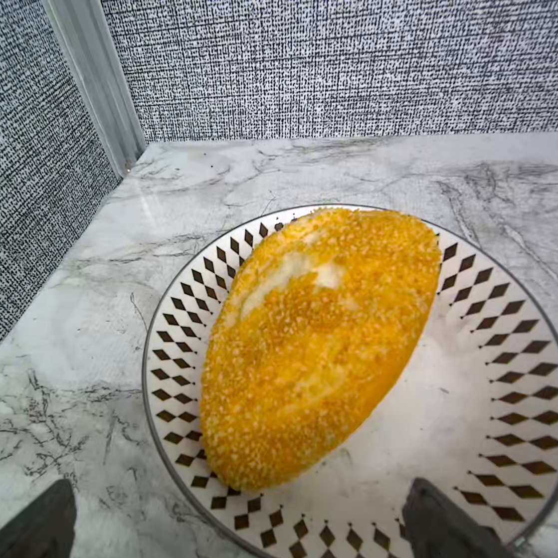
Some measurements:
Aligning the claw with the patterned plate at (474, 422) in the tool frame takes 11.6 centimeters to the right and 3.3 centimeters down.
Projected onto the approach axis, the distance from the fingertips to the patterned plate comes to 5.8 centimeters.
